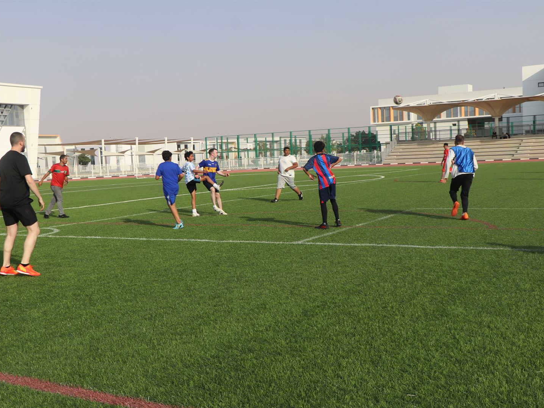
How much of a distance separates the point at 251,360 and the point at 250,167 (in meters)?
51.7

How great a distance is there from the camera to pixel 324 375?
372 centimetres

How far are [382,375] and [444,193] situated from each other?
48.8 ft

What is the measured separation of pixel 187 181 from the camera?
14.4 m

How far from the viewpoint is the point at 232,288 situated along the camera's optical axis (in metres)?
6.16

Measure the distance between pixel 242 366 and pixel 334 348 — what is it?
29.7 inches

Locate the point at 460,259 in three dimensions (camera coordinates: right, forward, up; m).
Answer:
(2.51, 7.24, -0.74)

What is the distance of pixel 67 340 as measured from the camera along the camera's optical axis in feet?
15.2

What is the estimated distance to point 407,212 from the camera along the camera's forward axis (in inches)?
508

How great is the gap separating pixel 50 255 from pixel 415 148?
162 ft

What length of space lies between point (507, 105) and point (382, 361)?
195 ft

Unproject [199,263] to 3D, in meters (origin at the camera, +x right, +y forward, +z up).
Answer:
(-1.04, 7.71, -0.85)

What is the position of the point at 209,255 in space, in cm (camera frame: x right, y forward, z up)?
(-96, 827, -79)

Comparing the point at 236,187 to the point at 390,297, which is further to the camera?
the point at 236,187

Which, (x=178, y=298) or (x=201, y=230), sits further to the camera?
(x=201, y=230)

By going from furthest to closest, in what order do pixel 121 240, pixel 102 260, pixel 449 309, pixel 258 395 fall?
pixel 121 240, pixel 102 260, pixel 449 309, pixel 258 395

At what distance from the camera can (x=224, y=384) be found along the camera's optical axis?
3644 mm

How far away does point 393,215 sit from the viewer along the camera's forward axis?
12.4 meters

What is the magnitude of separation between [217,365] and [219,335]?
64 centimetres

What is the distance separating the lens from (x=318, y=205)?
15.6 meters

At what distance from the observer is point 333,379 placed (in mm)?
3649

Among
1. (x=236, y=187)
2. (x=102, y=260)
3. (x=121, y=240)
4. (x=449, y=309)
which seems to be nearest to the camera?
(x=449, y=309)

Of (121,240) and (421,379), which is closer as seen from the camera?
(421,379)
